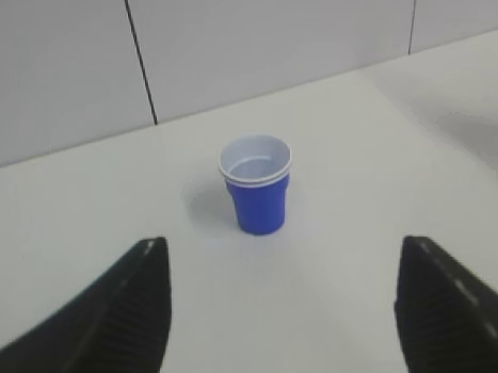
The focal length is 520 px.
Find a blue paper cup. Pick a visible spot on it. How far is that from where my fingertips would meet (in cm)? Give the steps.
Where the fingertips would meet: at (282, 275), depth ~ 12.0 cm
Blue paper cup: at (262, 197), depth ~ 41.3 cm
Ahead = object depth - fingertip depth = 41.3 - 12.0 = 29.3 cm
Right of the fingertips ~ -1.0 cm
Down from the fingertips ~ 1.6 cm
Distance = sqrt(ahead**2 + right**2 + down**2) = sqrt(29.3**2 + (-1.0)**2 + 1.6**2) = 29.4 cm
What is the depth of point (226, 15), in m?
0.59
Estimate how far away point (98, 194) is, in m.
0.51
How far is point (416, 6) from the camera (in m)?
0.69
